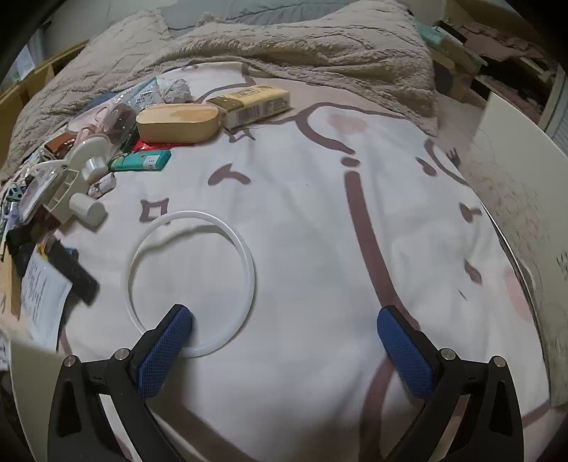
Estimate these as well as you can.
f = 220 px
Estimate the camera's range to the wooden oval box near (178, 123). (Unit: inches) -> 6.1 in or so.
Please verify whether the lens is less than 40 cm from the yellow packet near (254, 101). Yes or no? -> Yes.
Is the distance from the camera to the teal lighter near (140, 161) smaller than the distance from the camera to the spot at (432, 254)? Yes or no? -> No.
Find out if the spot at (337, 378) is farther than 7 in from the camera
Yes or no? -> No.
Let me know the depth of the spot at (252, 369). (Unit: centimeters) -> Looks like 8.6 cm.
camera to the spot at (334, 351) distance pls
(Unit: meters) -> Looks like 0.089 m.
